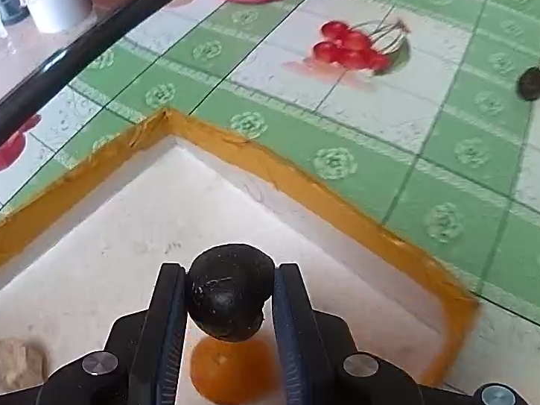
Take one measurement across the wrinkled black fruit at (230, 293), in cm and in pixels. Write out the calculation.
Real size ~ 2.7 cm
Edges: (230, 244), (230, 341)
Size in the image = 341 - 244 = 97 px
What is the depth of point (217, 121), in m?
0.277
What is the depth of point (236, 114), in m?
0.278
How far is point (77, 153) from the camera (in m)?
0.278
